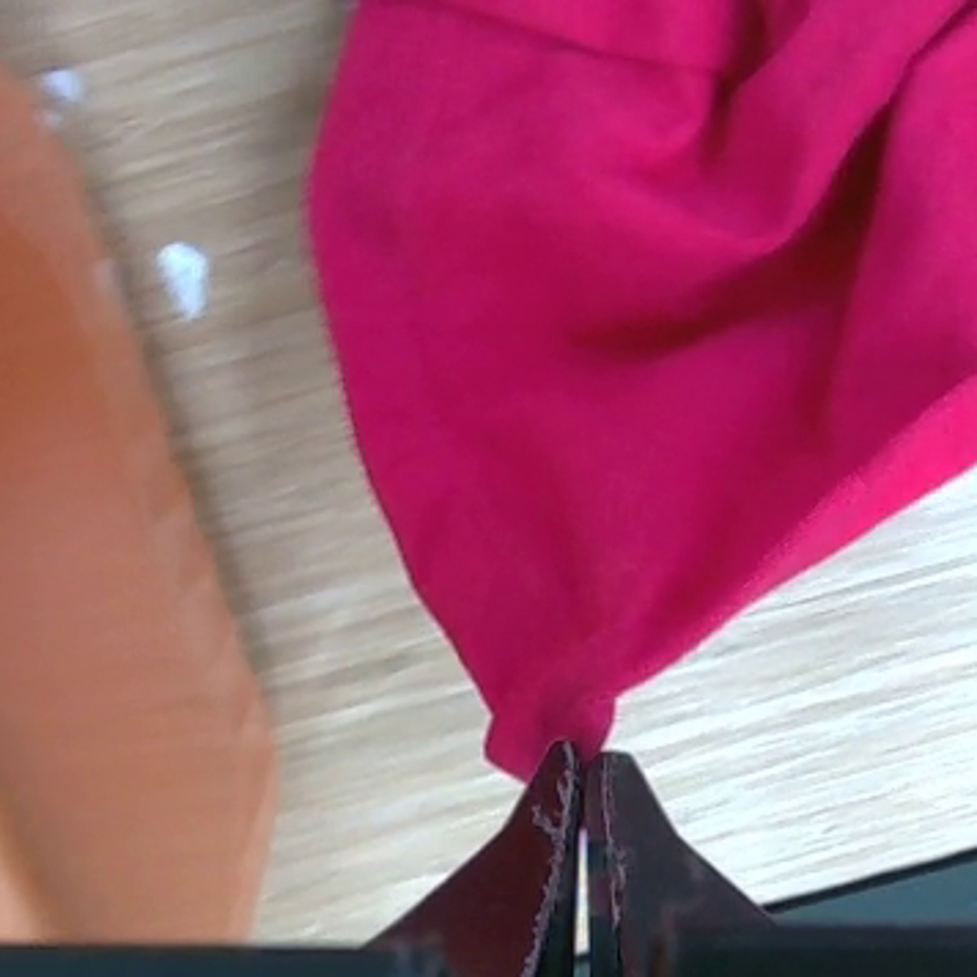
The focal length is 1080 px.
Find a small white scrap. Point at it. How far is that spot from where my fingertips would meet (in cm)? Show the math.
Where the fingertips would meet: pixel (590, 769), depth ~ 14.9 cm
Small white scrap: pixel (182, 262), depth ~ 24.9 cm
Ahead = object depth - fingertip depth = 24.9 - 14.9 = 10.0 cm
Right of the fingertips ~ -9.7 cm
Down from the fingertips ~ -10.6 cm
Straight-line distance = sqrt(ahead**2 + right**2 + down**2) = sqrt(10.0**2 + (-9.7)**2 + (-10.6)**2) = 17.5 cm
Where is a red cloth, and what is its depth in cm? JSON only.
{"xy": [706, 262], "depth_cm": 23.5}
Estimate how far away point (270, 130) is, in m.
0.240
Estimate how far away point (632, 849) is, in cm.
10.6
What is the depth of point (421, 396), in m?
0.244
